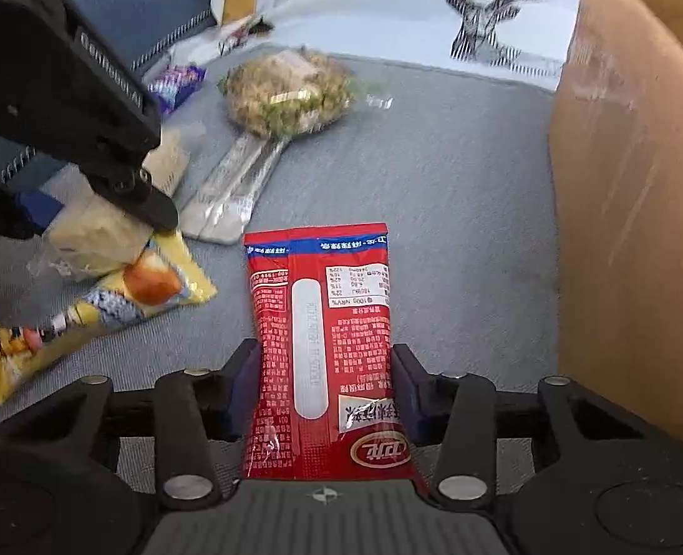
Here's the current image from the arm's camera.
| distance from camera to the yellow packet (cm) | 18.4 |
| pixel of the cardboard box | (x=661, y=211) |
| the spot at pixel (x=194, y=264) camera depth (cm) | 21.6 |
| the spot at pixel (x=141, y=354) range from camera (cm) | 19.2 |
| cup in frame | 0 |
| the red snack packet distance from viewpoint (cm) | 15.0 |
